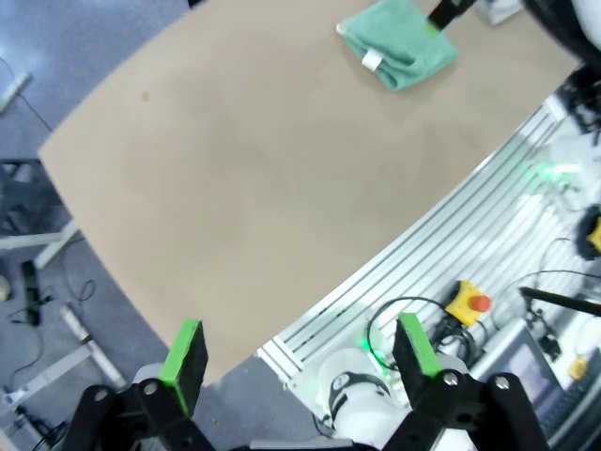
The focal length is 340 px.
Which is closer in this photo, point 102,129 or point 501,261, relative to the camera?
point 102,129

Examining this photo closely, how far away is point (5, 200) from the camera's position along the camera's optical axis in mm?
1032

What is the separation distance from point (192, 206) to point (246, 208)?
0.318ft

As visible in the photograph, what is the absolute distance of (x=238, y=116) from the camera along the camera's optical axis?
0.570 meters

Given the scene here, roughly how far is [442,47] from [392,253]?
44.8 centimetres

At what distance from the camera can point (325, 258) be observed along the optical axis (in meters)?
0.585

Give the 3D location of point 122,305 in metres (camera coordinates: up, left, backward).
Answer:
(-0.344, 0.836, -1.441)

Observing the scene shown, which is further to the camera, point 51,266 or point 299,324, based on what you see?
point 51,266

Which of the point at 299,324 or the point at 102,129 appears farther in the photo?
the point at 299,324

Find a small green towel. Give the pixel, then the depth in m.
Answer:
[398, 52], 0.568 m

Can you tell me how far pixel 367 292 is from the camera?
732mm

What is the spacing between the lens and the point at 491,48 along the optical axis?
1.910ft

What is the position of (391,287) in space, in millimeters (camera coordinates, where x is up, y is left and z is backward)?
(-122, -204, -733)

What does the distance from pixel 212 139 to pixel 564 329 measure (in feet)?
3.285

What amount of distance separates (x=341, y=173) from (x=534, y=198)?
565 millimetres

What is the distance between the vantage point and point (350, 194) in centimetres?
58.3

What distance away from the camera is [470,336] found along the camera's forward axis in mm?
720

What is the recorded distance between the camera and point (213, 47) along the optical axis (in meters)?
0.563
